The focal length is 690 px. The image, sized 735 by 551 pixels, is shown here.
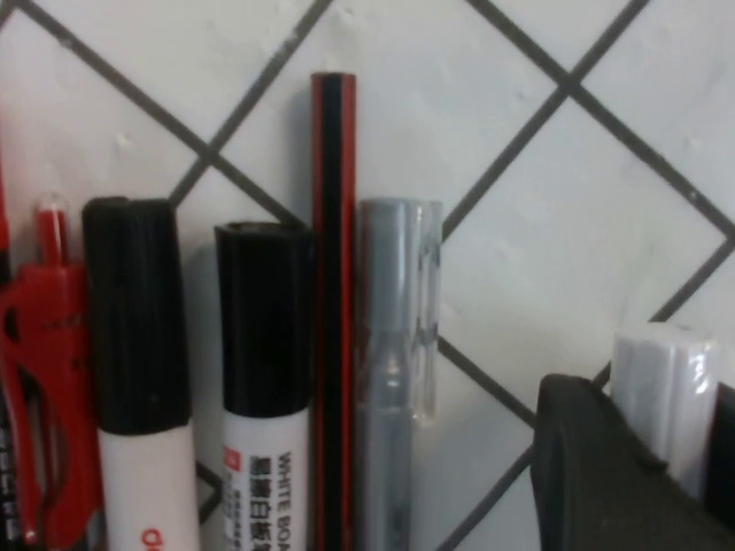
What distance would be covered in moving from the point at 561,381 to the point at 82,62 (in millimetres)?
96

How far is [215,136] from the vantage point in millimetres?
120

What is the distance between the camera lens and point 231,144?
0.394ft

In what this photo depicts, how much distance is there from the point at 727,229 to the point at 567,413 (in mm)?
50

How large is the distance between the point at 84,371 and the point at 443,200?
0.068m

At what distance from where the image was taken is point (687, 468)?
0.100 metres

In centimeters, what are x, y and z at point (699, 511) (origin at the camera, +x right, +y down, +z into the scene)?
(3.4, 2.3, 7.0)

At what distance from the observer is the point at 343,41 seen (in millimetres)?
117

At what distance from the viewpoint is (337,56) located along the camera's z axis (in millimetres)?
117

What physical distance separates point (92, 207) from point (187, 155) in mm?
19

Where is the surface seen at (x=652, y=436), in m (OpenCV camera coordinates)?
(0.045, 0.023, 0.107)

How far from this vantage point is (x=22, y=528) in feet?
0.403

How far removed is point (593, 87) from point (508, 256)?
0.103 ft

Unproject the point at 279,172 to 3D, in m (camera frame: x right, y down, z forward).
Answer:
(-0.014, -0.020, 0.121)

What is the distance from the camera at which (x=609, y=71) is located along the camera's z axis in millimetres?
117

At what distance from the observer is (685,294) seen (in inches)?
4.84

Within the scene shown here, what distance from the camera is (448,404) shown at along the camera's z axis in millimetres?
128

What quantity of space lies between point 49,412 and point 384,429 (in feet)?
0.188
